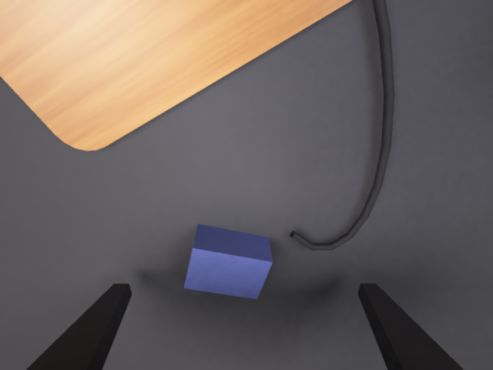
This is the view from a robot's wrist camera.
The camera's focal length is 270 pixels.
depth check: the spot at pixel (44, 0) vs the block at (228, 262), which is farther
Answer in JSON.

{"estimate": "block at (228, 262)"}

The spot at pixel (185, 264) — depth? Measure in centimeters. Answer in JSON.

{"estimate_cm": 13.4}

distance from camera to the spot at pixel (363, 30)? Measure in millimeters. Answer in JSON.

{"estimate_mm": 87}

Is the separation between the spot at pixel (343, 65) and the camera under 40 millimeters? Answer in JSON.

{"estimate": false}

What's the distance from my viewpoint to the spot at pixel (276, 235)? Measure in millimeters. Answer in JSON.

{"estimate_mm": 128}

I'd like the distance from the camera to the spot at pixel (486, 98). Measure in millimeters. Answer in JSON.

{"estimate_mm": 99}

